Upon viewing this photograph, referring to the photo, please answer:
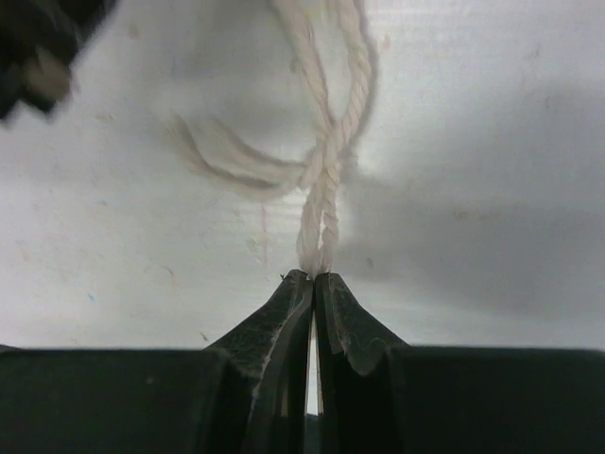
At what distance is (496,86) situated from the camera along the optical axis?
14.1cm

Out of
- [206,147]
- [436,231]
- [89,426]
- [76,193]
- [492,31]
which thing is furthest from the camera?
[76,193]

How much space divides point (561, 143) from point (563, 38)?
35 millimetres

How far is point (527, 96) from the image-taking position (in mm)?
139

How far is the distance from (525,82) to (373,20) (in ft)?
0.19

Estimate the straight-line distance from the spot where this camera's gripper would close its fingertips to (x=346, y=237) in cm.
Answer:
3.7

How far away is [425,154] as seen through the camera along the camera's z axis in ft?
0.52

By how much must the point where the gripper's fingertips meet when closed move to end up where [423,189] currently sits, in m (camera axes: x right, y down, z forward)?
(0.045, -0.033, 0.012)

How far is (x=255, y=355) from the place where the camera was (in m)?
0.07

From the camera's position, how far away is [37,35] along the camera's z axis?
0.08 metres

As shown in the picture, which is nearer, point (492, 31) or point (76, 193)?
point (492, 31)

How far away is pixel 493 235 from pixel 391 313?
5.6 centimetres

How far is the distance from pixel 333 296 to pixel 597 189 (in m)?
0.11

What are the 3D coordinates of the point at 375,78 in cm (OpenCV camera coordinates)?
(2.8, -5.7, 15.5)

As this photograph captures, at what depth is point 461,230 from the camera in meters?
0.16

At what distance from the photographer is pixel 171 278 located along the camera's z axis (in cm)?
22.3

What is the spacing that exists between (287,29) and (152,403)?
0.16 m

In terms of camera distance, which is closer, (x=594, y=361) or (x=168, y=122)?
(x=594, y=361)

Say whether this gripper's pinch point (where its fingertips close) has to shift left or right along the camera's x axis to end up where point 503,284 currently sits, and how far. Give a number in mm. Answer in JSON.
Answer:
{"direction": "right", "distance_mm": 78}

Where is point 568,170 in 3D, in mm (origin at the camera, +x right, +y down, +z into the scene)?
(95, -20, 141)

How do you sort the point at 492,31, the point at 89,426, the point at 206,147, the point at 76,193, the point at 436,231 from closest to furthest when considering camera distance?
the point at 89,426 → the point at 492,31 → the point at 436,231 → the point at 206,147 → the point at 76,193

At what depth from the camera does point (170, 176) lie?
0.662 feet

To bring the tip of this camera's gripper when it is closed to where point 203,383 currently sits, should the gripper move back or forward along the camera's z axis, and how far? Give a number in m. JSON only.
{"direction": "back", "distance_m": 0.111}

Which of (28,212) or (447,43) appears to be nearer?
(447,43)

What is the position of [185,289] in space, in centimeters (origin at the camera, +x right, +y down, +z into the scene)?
(-6.2, 3.4, 22.2)

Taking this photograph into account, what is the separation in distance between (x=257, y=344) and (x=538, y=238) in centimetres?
12.5

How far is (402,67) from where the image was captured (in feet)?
0.49
